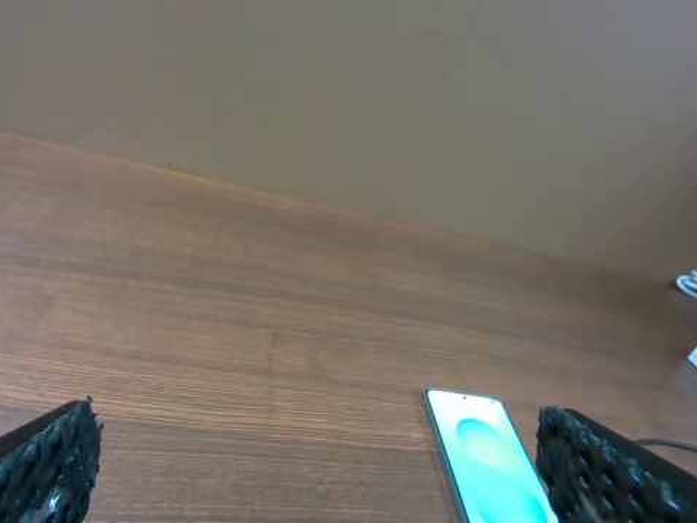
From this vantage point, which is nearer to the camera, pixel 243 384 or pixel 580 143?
pixel 243 384

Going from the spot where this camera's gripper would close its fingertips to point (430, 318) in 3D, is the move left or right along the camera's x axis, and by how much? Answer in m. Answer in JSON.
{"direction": "right", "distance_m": 0.087}

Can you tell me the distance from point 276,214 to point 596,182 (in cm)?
46.5

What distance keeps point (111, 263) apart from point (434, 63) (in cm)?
42.4

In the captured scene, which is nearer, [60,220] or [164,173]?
[60,220]

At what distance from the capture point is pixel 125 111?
0.537 metres

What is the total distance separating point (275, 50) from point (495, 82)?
27.2cm

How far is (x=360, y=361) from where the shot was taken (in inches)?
15.25

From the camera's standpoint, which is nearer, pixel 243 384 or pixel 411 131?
pixel 243 384

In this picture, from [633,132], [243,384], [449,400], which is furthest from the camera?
[633,132]

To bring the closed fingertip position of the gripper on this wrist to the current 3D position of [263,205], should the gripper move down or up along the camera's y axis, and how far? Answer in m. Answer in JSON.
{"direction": "up", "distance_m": 0.103}

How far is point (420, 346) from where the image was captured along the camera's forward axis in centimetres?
43.3

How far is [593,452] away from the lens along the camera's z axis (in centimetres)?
8.2

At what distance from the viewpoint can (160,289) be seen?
38.2cm

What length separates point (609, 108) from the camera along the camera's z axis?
63.4 centimetres

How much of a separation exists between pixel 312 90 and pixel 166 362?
1.225 feet

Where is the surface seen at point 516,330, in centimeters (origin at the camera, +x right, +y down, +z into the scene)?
(18.0, 7.4, 51.5)

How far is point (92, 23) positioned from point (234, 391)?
42.7cm

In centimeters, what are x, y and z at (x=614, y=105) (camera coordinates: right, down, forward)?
(35.1, -20.6, 63.3)

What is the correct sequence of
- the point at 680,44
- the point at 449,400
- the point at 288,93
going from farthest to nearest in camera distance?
the point at 680,44 → the point at 288,93 → the point at 449,400

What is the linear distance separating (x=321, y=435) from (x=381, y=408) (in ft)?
0.189

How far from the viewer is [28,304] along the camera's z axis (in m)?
0.321

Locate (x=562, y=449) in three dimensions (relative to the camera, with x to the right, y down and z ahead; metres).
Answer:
(0.041, 0.036, 0.092)

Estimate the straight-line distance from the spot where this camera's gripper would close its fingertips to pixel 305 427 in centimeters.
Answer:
23.0

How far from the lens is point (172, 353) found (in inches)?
12.84

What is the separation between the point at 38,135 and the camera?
53.5 centimetres

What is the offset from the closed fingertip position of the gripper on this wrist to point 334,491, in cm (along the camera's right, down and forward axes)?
(-0.3, 10.3, 18.3)
